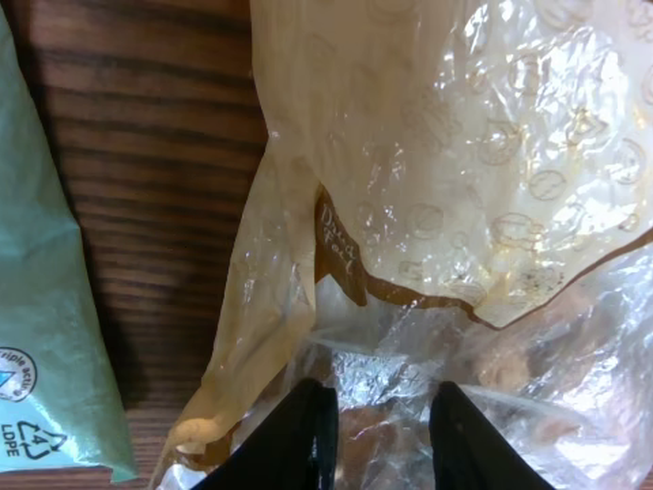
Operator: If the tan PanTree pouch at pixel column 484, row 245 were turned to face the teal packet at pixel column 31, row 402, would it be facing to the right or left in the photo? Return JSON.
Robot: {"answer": "left"}
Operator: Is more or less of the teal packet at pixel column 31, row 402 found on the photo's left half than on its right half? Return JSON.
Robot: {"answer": "more"}
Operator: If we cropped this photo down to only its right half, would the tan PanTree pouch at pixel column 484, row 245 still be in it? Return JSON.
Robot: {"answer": "yes"}
